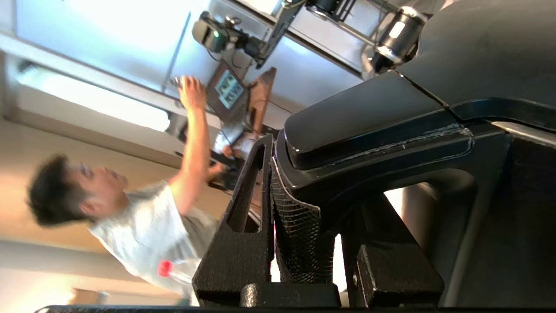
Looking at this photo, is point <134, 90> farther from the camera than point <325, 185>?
Yes
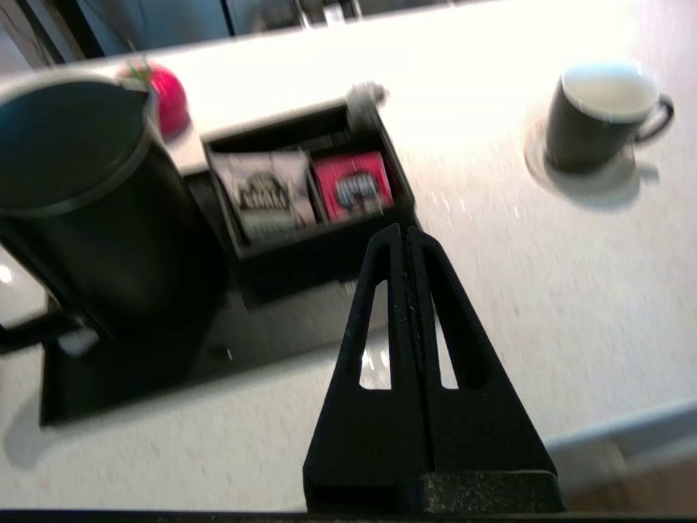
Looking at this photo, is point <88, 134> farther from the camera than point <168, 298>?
No
